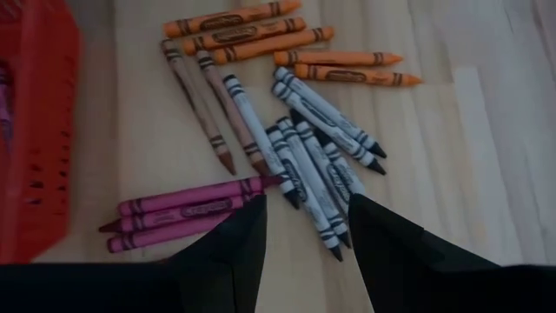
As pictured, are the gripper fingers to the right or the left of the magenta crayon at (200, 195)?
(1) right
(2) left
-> 1
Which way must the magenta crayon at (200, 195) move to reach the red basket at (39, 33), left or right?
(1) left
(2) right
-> 1
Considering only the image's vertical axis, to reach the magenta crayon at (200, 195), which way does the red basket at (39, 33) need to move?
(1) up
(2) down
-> 2
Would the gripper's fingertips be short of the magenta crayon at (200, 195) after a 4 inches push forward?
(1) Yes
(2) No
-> 2
